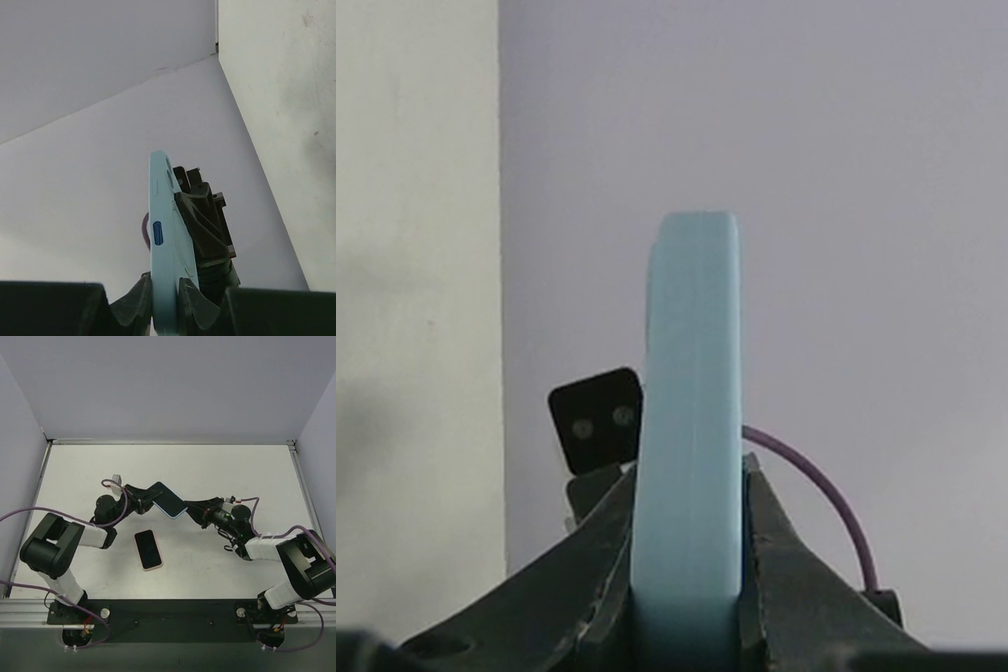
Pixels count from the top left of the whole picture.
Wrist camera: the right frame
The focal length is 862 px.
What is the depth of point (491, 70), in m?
0.68
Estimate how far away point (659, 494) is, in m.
0.10
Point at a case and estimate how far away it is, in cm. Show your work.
Position in the image: (693, 402)
Edges: (630, 557), (739, 555)
Apparent size = sqrt((739 - 630)^2 + (557 - 555)^2) = 109 px
Physical size ≈ 1.2 cm
Depth = focal length * physical size / apparent size = 862 * 1.2 / 109 = 9.5 cm
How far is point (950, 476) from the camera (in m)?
0.82
